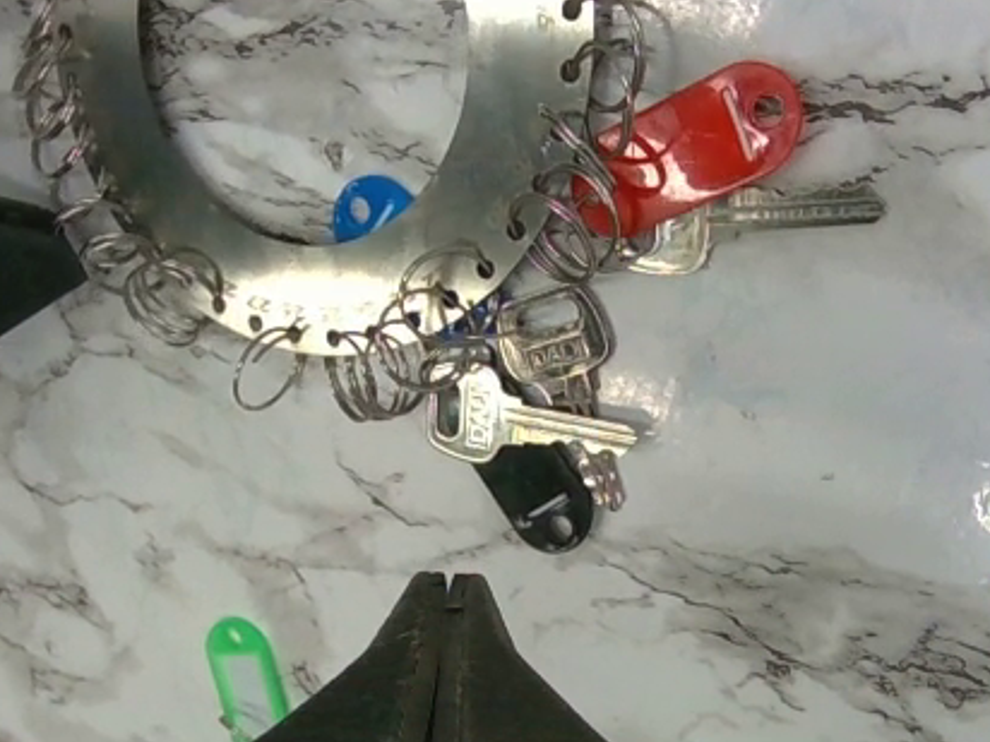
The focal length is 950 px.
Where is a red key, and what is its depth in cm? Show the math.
Pixel: (719, 133)
Edges: (618, 186), (798, 96)
Span in pixels = √((798 - 618)² + (186 - 96)²) = 201 px
Real span ≈ 3.8 cm
Distance = focal length · real span / span in pixels = 950 · 3.8 / 201 = 18.0 cm
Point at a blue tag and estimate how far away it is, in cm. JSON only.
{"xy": [373, 200], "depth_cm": 22.1}
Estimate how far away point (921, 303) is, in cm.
18.2
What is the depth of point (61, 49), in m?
0.242
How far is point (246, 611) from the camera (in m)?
0.283
